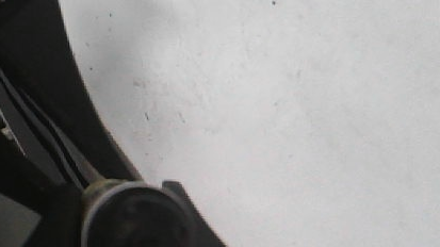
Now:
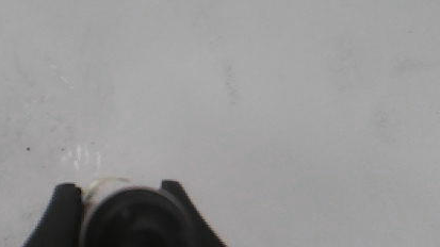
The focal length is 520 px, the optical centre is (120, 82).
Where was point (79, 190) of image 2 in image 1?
on the gripper
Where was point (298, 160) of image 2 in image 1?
out of view
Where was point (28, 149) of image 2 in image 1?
[273, 3]
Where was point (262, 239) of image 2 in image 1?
out of view
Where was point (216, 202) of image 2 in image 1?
out of view
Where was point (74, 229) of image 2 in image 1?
on the gripper
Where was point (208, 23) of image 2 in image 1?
out of view
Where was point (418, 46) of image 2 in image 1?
out of view
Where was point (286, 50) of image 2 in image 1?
out of view
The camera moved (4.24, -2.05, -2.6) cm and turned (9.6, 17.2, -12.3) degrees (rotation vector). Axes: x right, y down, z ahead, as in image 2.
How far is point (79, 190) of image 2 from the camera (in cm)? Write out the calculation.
Match in image 1: it moves with the camera, so can't triangulate
Depth ≈ 10.8 cm
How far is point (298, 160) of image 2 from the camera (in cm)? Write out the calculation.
Match in image 1: out of view, so can't triangulate
Depth ≈ 20.4 cm
